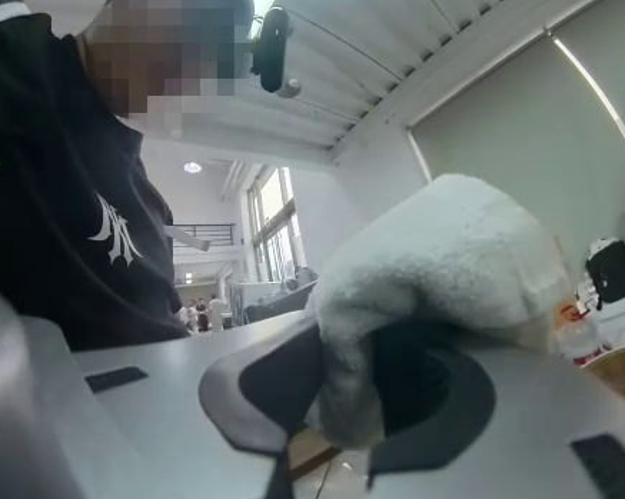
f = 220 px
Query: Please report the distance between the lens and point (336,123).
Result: 2.26 m
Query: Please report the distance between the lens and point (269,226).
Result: 5.39 m
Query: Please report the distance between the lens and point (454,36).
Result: 1.12 m
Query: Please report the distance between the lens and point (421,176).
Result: 1.84 m
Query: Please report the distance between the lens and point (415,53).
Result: 1.36 m
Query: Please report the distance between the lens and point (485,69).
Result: 1.15 m
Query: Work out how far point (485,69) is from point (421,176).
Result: 1.27 m
